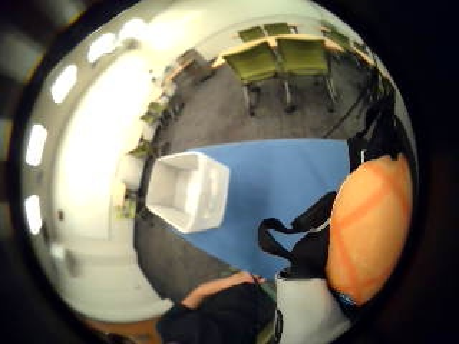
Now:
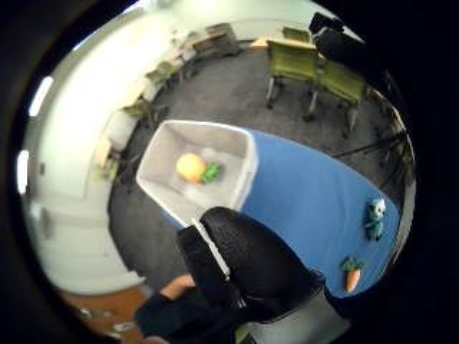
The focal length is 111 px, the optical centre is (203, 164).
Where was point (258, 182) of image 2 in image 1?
[238, 185]
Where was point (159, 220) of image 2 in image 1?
[182, 244]
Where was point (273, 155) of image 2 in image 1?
[244, 159]
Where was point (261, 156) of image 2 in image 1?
[233, 163]
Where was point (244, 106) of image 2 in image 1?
[231, 121]
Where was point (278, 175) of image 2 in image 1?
[253, 173]
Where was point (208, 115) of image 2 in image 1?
[203, 139]
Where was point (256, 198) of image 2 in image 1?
[239, 198]
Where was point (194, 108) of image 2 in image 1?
[190, 136]
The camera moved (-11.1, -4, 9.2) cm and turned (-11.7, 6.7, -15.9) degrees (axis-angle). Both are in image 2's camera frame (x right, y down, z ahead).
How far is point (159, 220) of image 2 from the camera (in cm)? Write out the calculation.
Match in image 1: (182, 244)
Lens distortion: too large to triangulate
Estimated depth: about 144.5 cm
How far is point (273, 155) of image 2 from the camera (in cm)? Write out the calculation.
Match in image 1: (244, 159)
Lens distortion: too large to triangulate
Estimated depth: about 33.9 cm
